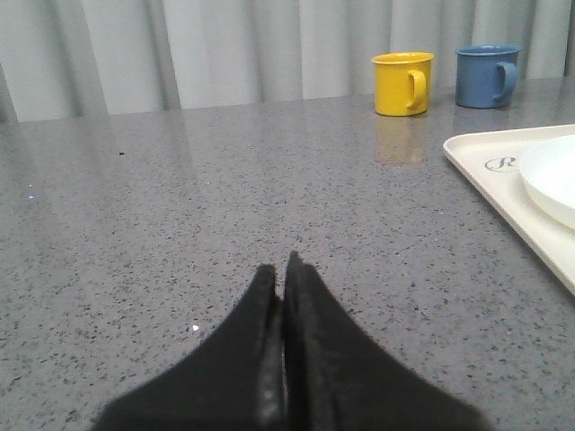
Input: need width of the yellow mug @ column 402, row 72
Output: 6.8 centimetres
